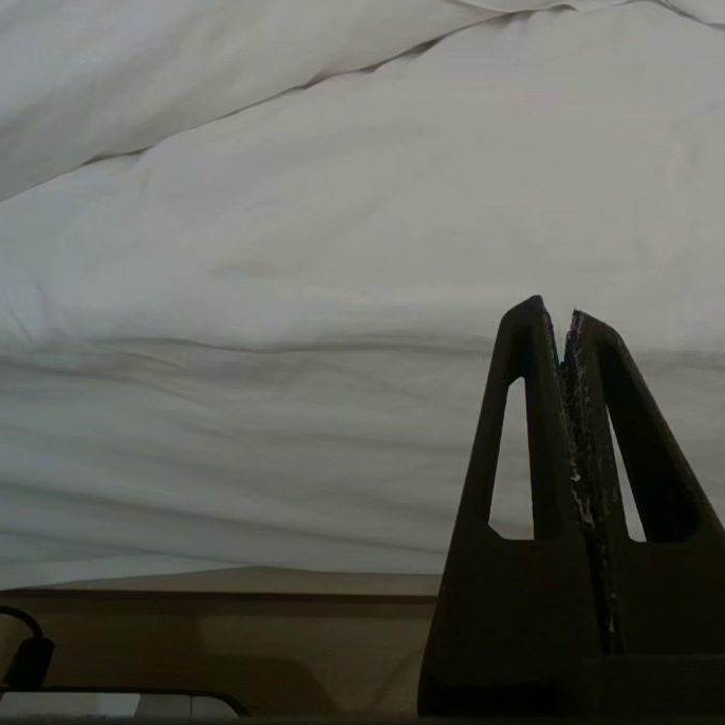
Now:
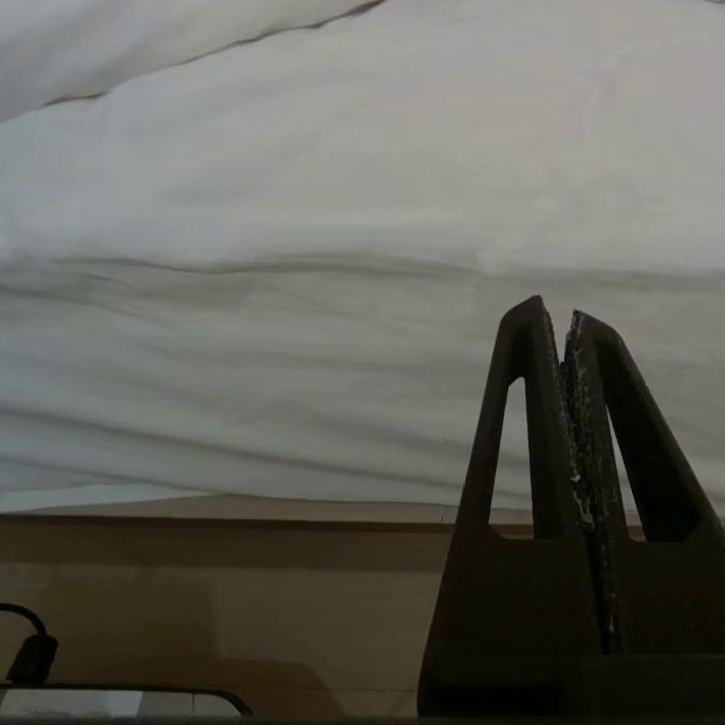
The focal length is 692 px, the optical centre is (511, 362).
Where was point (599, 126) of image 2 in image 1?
[690, 187]
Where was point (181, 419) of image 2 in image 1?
[223, 500]
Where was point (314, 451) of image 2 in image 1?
[368, 533]
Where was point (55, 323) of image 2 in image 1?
[88, 403]
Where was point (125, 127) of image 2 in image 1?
[167, 190]
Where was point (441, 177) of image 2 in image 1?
[521, 247]
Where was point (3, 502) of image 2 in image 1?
[23, 576]
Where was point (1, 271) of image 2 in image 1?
[31, 351]
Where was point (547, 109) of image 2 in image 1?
[632, 168]
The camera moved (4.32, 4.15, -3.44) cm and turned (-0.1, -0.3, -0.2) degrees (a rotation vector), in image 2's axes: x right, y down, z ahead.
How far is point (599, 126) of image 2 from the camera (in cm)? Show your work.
Same point in image 1: (690, 187)
Lens distortion: small
With the camera's turn undone = (690, 187) rotated by (0.1, 0.3, 0.2) degrees = (695, 186)
Parallax in x = 695 - 599 = 96 px
Pixels from centre = 695 - 511 = 184 px
Depth = (focal length · move right - pixels from centre · move ahead) / parallax = (692 · 4.32 - 184 · (-3.44)) / 96 = (2989.44 - (-632.96)) / 96 = 3622.4 / 96 = 37.7 cm
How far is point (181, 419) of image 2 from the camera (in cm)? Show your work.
Same point in image 1: (223, 500)
Lens distortion: small
With the camera's turn undone = (223, 500) rotated by (0.1, 0.3, 0.2) degrees = (227, 497)
Parallax in y = 497 - 419 = 78 px
Pixels from centre = 497 - 362 = 135 px
Depth = (focal length · move down - pixels from centre · move ahead) / parallax = (692 · 4.15 - 135 · (-3.44)) / 78 = (2871.8 - (-464.4)) / 78 = 3336.2 / 78 = 42.8 cm
